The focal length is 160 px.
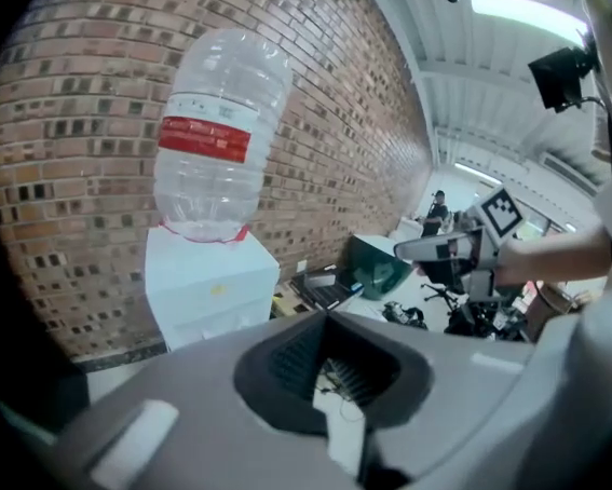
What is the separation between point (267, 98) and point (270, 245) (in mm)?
783

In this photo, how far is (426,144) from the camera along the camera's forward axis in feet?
7.27

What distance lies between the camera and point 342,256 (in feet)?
5.79

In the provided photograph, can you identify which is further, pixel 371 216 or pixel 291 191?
pixel 371 216

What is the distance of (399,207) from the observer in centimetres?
258.1

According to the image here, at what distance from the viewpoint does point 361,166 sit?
1.17 meters

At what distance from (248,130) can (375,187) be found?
1.57 metres

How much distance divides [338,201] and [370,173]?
48.4 cm

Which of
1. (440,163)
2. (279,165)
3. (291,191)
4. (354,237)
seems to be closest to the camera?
(279,165)

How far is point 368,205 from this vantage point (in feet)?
5.31

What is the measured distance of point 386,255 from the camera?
4.197ft

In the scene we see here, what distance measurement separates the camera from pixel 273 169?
718 millimetres

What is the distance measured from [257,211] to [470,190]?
17.344ft

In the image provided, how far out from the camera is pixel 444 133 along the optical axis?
1.92 metres

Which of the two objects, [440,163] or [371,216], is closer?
[371,216]

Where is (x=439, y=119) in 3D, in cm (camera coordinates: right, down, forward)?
(231.6, -220.8, 181.8)

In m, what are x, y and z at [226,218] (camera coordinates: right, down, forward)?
(-0.169, -0.054, 0.327)

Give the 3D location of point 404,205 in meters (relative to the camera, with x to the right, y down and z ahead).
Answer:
(1.896, -0.754, 2.761)

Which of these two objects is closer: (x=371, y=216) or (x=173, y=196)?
(x=173, y=196)

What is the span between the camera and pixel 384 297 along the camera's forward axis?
163.8 cm

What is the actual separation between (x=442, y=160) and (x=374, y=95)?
4202 mm

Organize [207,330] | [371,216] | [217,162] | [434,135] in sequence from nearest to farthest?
[217,162] < [207,330] < [371,216] < [434,135]

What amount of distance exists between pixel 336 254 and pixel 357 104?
4.253 ft
